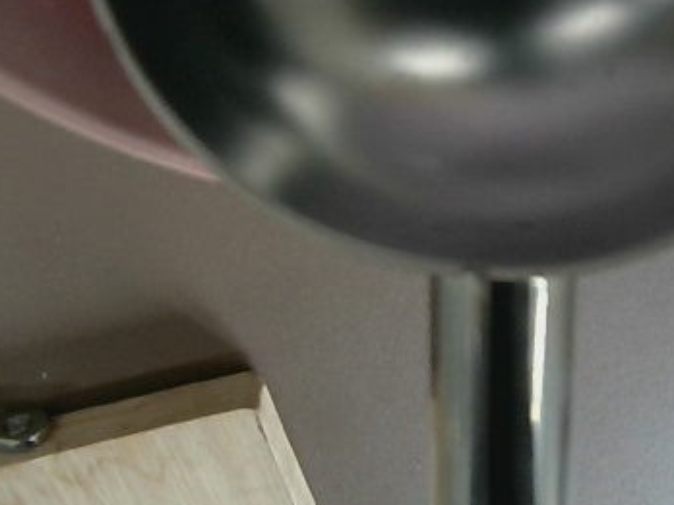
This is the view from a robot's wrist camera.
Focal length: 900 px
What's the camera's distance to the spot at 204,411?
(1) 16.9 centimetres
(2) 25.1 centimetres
(2)

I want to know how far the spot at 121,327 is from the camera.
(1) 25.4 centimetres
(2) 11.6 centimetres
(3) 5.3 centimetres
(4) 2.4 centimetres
(1)

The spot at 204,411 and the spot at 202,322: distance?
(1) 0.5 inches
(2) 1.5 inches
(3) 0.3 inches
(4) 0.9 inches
(4)

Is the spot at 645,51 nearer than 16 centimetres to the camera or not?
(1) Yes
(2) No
(1)

